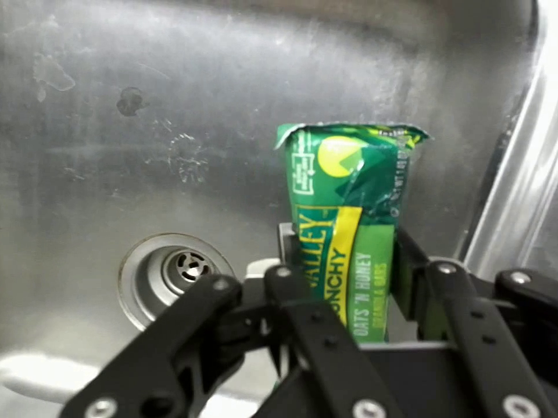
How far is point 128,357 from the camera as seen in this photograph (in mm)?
91

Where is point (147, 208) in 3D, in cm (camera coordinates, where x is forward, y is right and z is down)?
(36.6, -11.5, -0.1)

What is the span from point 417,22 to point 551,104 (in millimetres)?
135

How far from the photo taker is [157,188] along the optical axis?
14.14 inches

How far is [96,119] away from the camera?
0.341m

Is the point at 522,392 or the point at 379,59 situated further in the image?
the point at 379,59

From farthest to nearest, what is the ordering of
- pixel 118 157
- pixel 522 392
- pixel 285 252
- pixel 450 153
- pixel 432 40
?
pixel 118 157, pixel 432 40, pixel 450 153, pixel 285 252, pixel 522 392

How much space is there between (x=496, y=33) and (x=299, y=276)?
173 millimetres

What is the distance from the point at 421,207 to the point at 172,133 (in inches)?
7.84

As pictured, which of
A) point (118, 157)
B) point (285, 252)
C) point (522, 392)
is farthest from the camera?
point (118, 157)

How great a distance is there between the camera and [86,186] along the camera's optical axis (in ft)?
1.187

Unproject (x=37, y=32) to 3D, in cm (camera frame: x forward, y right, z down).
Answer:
(31.8, -18.6, -13.6)

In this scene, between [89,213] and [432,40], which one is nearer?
[432,40]

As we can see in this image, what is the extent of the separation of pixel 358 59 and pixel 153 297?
290 mm

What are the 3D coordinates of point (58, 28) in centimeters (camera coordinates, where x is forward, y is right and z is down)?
(31.7, -16.9, -13.9)

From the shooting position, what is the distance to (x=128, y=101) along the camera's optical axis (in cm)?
33.5

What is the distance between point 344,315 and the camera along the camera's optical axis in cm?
15.3

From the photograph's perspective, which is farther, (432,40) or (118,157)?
(118,157)

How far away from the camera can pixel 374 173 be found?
0.465 ft

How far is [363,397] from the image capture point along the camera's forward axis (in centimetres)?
7.2

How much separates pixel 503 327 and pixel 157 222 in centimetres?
31.8

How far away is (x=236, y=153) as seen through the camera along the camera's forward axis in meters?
0.343
